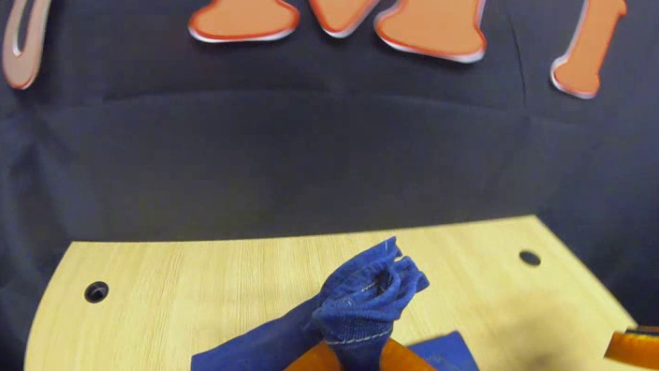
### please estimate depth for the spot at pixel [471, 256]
That's 535 mm.

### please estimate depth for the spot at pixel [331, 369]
That's 99 mm.

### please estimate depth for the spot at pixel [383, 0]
That's 267 mm.

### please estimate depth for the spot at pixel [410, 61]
That's 328 mm.

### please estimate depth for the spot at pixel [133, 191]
That's 402 mm.

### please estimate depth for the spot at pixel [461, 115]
That's 392 mm.

